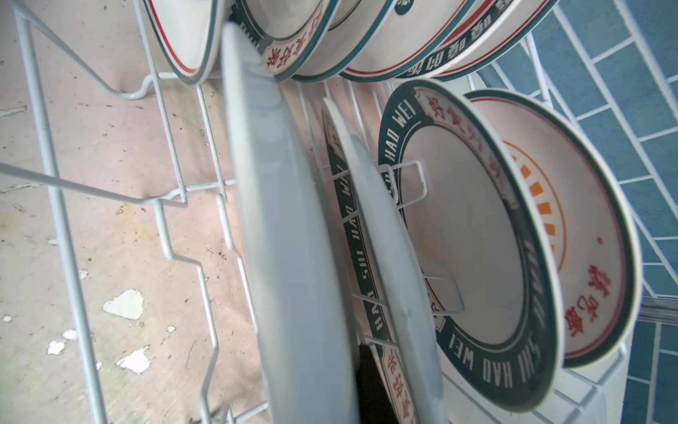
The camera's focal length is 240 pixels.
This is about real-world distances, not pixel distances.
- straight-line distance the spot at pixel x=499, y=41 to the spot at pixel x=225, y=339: 11.8 inches
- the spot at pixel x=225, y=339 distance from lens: 7.1 inches
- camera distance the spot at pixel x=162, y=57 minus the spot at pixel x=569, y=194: 2.8 inches
